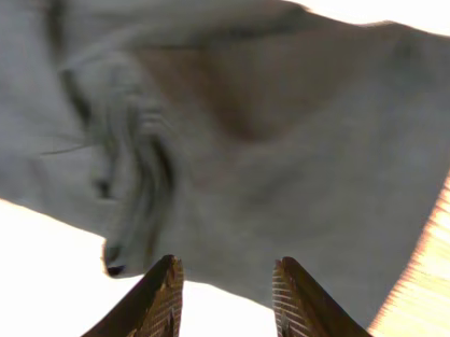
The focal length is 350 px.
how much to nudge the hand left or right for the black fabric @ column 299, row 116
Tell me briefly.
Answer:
Taken left-right from the claw, the black fabric @ column 299, row 116 is located 4.1 cm right.
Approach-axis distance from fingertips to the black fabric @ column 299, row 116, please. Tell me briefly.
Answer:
The axial distance from the jaws to the black fabric @ column 299, row 116 is 11.5 cm.
